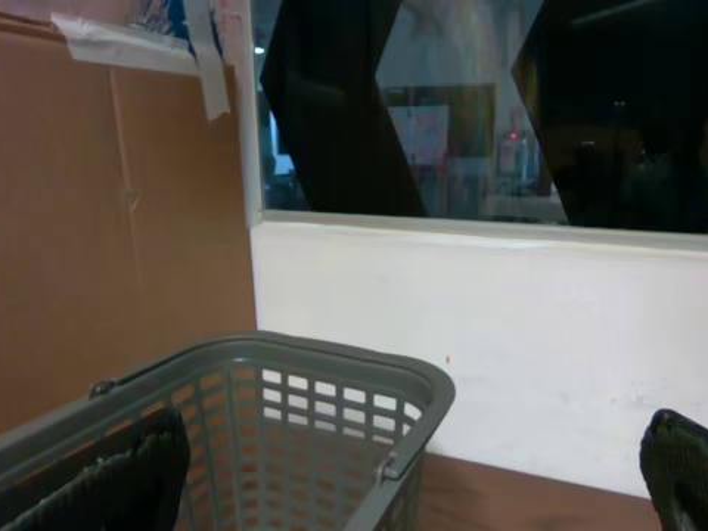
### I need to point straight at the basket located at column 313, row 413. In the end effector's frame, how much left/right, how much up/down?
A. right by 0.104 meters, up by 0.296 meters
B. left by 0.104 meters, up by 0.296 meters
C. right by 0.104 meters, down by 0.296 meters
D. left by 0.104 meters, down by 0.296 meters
D. left by 0.104 meters, down by 0.296 meters

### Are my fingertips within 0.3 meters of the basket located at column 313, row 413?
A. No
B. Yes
A. No

